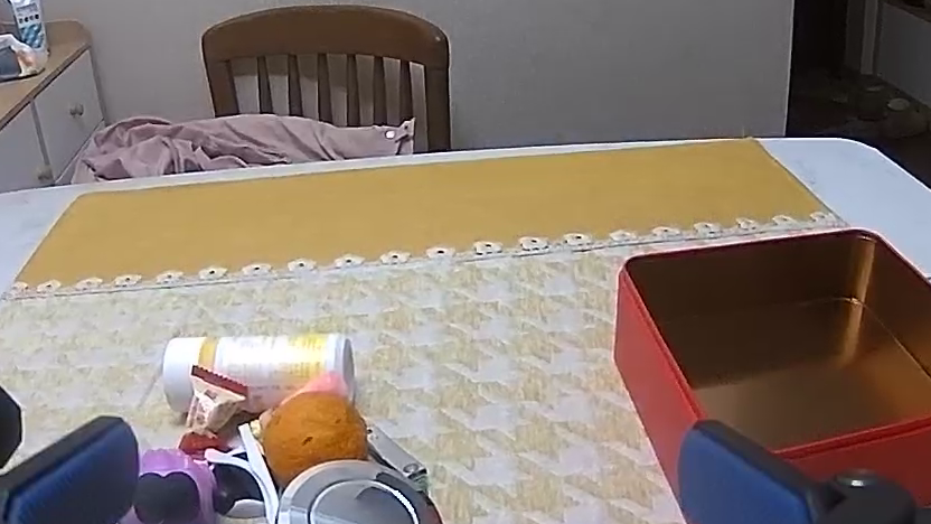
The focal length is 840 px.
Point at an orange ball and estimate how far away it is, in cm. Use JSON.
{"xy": [314, 437], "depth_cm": 39.4}
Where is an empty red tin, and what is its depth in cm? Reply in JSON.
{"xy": [811, 348], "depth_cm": 47.9}
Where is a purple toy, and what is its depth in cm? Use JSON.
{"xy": [171, 503], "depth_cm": 36.4}
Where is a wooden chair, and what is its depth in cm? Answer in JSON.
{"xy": [323, 73], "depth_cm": 139.0}
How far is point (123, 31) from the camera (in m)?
1.39
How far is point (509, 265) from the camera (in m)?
0.61
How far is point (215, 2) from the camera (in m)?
1.38
